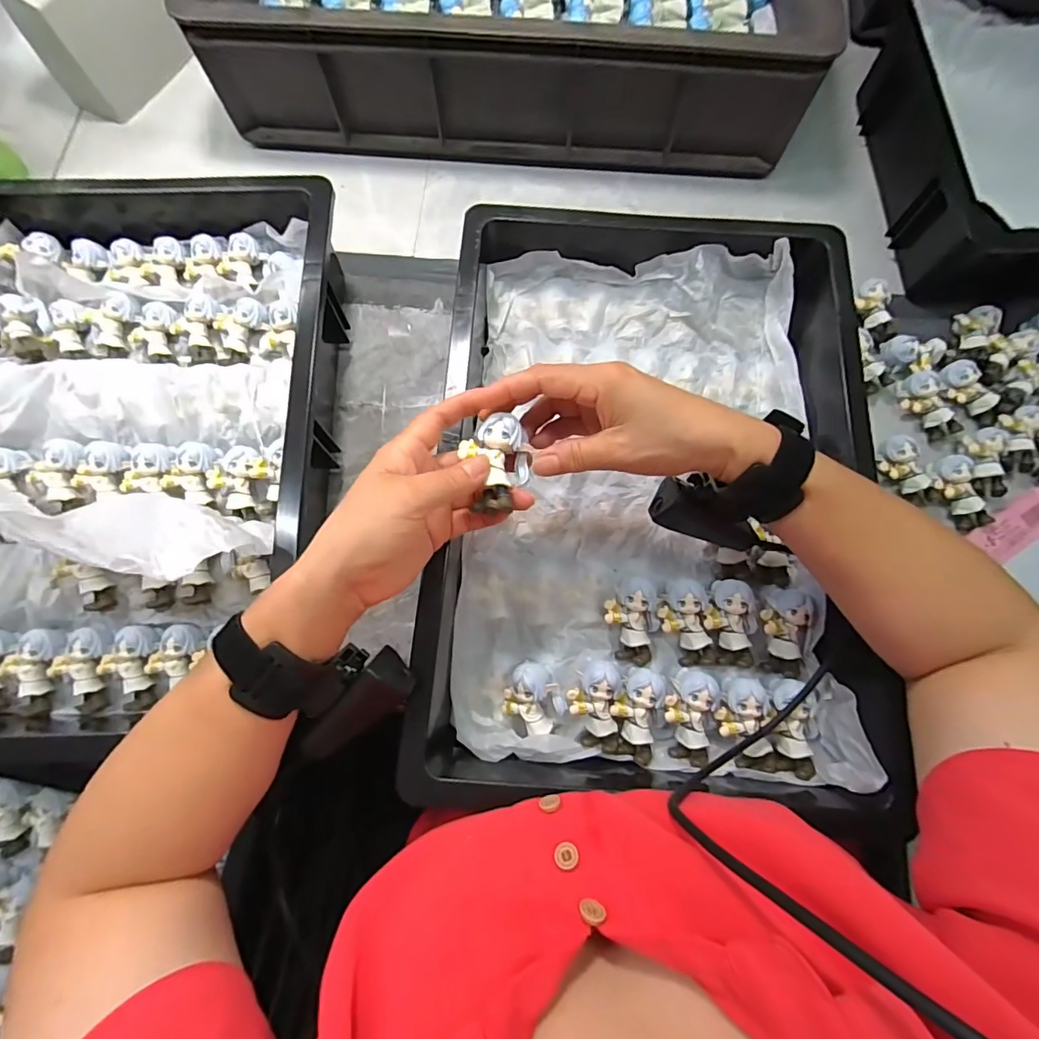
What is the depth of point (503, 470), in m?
0.277
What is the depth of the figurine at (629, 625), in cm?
35.4
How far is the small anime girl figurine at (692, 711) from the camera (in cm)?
33.2
